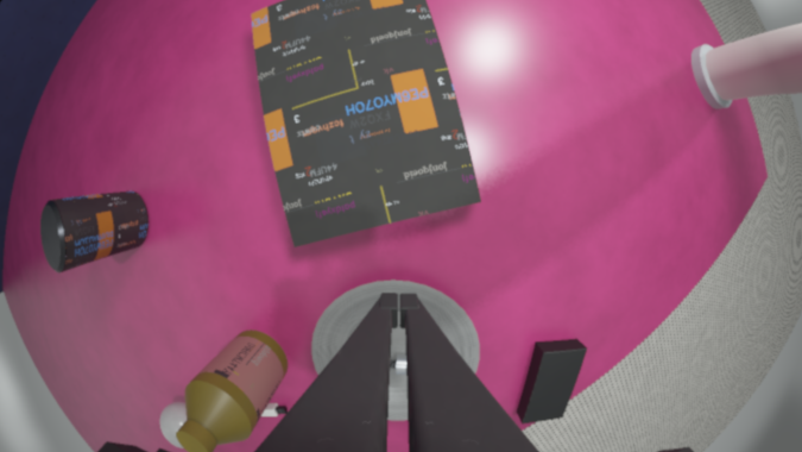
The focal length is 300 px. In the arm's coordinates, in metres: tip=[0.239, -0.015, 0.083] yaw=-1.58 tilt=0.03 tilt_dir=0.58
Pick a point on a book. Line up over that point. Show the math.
Book: pixel (360, 107)
Spot straight below the gripper: (402, 251)
Gap right in the picture ≈ -0.033 m
Gap up in the picture ≈ 0.115 m
Picture right, in the arm's axes = (cos(yaw), sin(yaw)) = (cos(-1.58), sin(-1.58)) = (-0.009, -1.000)
Picture up, in the arm's axes = (-sin(yaw), cos(yaw)) = (1.000, -0.009)
Move = gap right × picture right + gap up × picture up = -0.033 × (-0.009, -1.000) + 0.115 × (1.000, -0.009) = (0.115, 0.032) m
Goal = tip + move = (0.239, -0.015) + (0.115, 0.032) = (0.354, 0.017) m
Distance to move = √(0.115² + 0.032²) = 0.119 m
Lined up already (within 0.02 m)? 0.119 ≥ 0.02, so no
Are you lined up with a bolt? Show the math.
Bolt: pixel (399, 364)
Spot straight below the gripper: (402, 251)
Gap right in the picture ≈ 0.000 m
Gap up in the picture ≈ -0.096 m
Picture right, in the arm's axes = (cos(yaw), sin(yaw)) = (cos(-1.58), sin(-1.58)) = (-0.009, -1.000)
Picture up, in the arm's axes = (-sin(yaw), cos(yaw)) = (1.000, -0.009)
Move = gap right × picture right + gap up × picture up = 0.000 × (-0.009, -1.000) + (-0.096) × (1.000, -0.009) = (-0.096, 0.001) m
Goal = tip + move = (0.239, -0.015) + (-0.096, 0.001) = (0.143, -0.014) m
Distance to move = √((-0.096)² + 0.001²) = 0.096 m
Lined up (within 0.02 m)? 0.096 ≥ 0.02, so no
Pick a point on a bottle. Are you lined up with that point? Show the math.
Bottle: pixel (232, 393)
Spot straight below the gripper: (402, 251)
Gap right in the picture ≈ -0.126 m
Gap up in the picture ≈ -0.092 m
Picture right, in the arm's axes = (cos(yaw), sin(yaw)) = (cos(-1.58), sin(-1.58)) = (-0.009, -1.000)
Picture up, in the arm's axes = (-sin(yaw), cos(yaw)) = (1.000, -0.009)
Move = gap right × picture right + gap up × picture up = -0.126 × (-0.009, -1.000) + (-0.092) × (1.000, -0.009) = (-0.091, 0.127) m
Goal = tip + move = (0.239, -0.015) + (-0.091, 0.127) = (0.148, 0.112) m
Distance to move = √((-0.091)² + 0.127²) = 0.156 m
Lined up (within 0.02 m)? 0.156 ≥ 0.02, so no
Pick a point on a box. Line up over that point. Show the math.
Box: pixel (550, 380)
Spot straight below the gripper: (402, 251)
Gap right in the picture ≈ 0.149 m
Gap up in the picture ≈ -0.124 m
Picture right, in the arm's axes = (cos(yaw), sin(yaw)) = (cos(-1.58), sin(-1.58)) = (-0.009, -1.000)
Picture up, in the arm's axes = (-sin(yaw), cos(yaw)) = (1.000, -0.009)
Move = gap right × picture right + gap up × picture up = 0.149 × (-0.009, -1.000) + (-0.124) × (1.000, -0.009) = (-0.125, -0.148) m
Goal = tip + move = (0.239, -0.015) + (-0.125, -0.148) = (0.114, -0.163) m
Distance to move = √((-0.125)² + (-0.148)²) = 0.194 m
Lined up already (within 0.02 m)? 0.194 ≥ 0.02, so no
